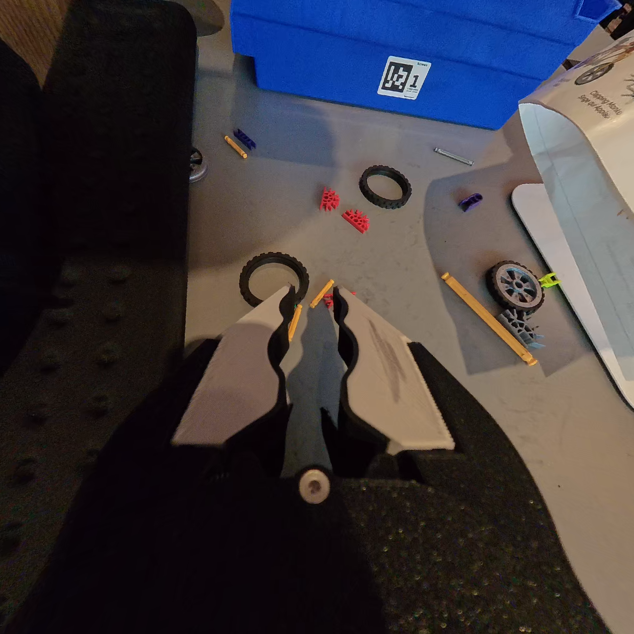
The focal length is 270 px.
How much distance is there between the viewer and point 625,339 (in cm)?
14.6

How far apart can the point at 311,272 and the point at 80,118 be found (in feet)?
0.606

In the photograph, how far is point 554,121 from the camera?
0.523 feet

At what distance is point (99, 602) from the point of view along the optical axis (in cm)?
3.8

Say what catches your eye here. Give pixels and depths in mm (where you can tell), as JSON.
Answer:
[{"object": "white booklet", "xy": [583, 205], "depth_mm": 162}, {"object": "blue bin", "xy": [343, 51], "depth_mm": 227}, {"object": "black seat", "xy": [103, 171], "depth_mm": 166}, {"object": "grey connector", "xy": [521, 329], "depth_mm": 192}, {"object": "black tyre", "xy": [272, 283]}, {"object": "small red connector", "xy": [328, 300]}]

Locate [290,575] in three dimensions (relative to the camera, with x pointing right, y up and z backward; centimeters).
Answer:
(-0.4, -4.0, -4.1)

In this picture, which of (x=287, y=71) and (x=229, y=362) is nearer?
(x=229, y=362)

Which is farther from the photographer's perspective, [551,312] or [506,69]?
[506,69]

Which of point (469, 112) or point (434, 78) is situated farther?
point (469, 112)

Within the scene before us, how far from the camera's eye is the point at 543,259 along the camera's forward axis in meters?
0.233

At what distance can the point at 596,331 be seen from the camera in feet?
0.674

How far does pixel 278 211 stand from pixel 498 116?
0.884 feet

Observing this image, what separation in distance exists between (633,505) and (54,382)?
326 millimetres

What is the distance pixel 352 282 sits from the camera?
0.192 metres

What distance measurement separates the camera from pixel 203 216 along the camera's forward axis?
0.192 metres

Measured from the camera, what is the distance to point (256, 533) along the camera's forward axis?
45mm

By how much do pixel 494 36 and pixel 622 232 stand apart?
7.73 inches

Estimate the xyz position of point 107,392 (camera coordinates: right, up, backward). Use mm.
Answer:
(-96, -35, -122)
